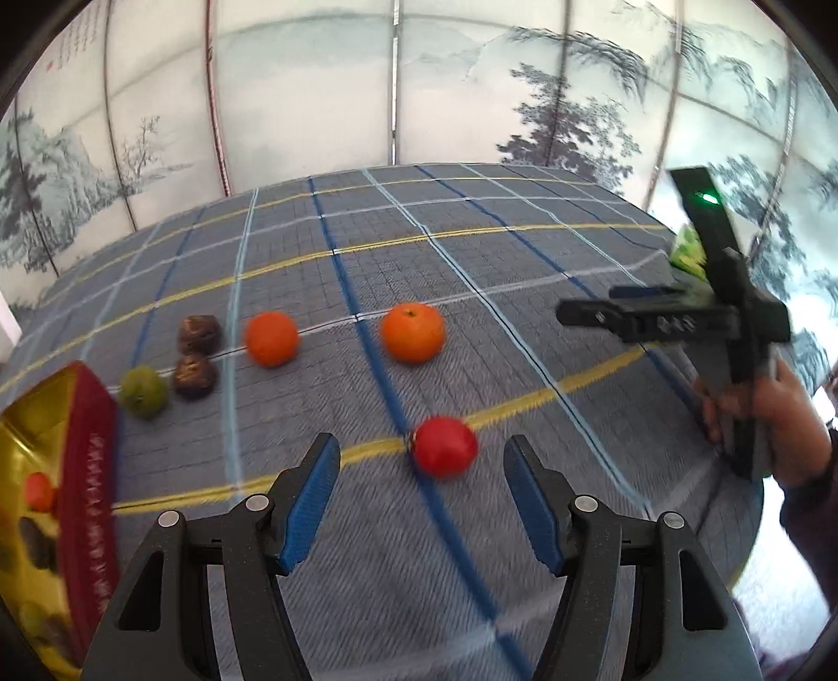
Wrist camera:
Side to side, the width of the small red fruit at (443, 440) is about 3.1 cm.
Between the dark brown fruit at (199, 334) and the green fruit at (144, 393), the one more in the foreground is the green fruit.
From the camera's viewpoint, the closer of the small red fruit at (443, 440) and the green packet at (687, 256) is the small red fruit.
